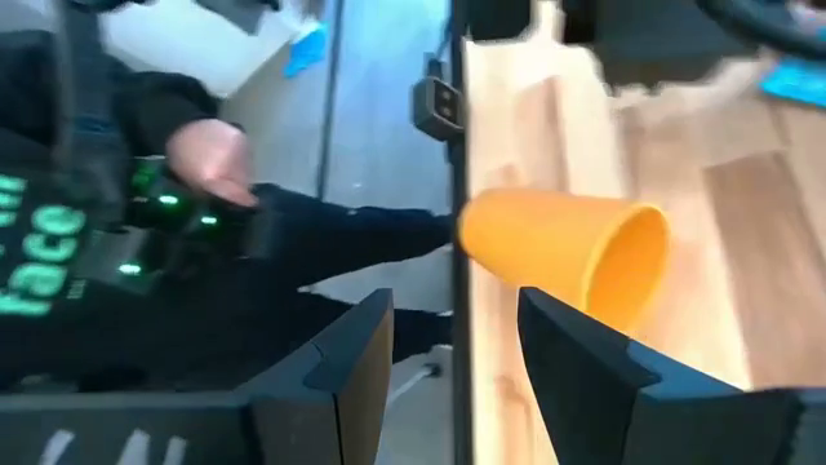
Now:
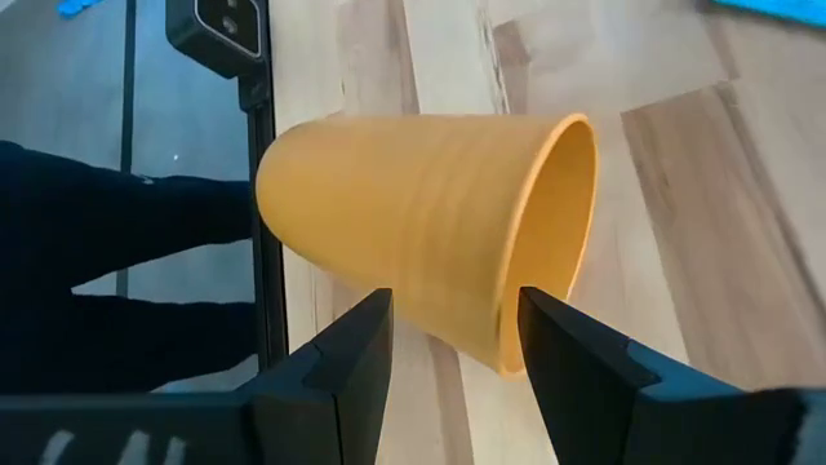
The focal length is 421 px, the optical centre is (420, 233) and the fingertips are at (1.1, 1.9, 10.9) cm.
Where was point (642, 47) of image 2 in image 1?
[722, 124]
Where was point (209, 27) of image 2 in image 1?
[437, 115]
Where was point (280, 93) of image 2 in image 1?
[470, 150]
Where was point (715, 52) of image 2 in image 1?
[774, 128]
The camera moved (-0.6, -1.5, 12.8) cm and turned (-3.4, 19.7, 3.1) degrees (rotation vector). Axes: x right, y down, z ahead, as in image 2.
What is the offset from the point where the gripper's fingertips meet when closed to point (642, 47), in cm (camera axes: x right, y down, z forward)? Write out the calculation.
In image 1: (722, 124)
Lens distortion: small
Without the rotation = (722, 124) rotated by (3.4, -19.7, -3.1) degrees = (538, 105)
Shift in x = 538 − 642 = -104 px
Pixels from centre = 538 − 420 = 118 px
Depth = (focal length × move right − pixels from centre × move ahead) / shift = (421 × (-0.6) − 118 × 12.8) / (-104) = (-252.6 − 1510.4) / (-104) = -1763 / (-104) = 17.0 cm
Right of the camera ≈ 9.1 cm
Down from the camera ≈ -7.6 cm
Offset = (right, down, depth) − fingertips = (9.1, -7.6, 17.0) − (1.1, 1.9, 10.9) = (8.0, -9.5, 6.1) cm
If I closed now, would that point be between the fingertips? no
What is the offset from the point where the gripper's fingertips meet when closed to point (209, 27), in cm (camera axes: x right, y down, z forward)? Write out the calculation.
In image 1: (437, 115)
Lens distortion: small
Without the rotation = (437, 115) rotated by (3.4, -19.7, -3.1) degrees = (279, 84)
Shift in x = 279 − 209 = 70 px
Pixels from centre = 279 − 420 = -141 px
Depth = (focal length × move right − pixels from centre × move ahead) / shift = (421 × (-0.6) − (-141) × 12.8) / 70 = (-252.6 − (-1804.8)) / 70 = 1552.2 / 70 = 22.2 cm
Right of the camera ≈ -11.3 cm
Down from the camera ≈ -11.0 cm
Offset = (right, down, depth) − fingertips = (-11.3, -11.0, 22.2) − (1.1, 1.9, 10.9) = (-12.4, -12.9, 11.3) cm
If I closed now, would that point be between the fingertips? no
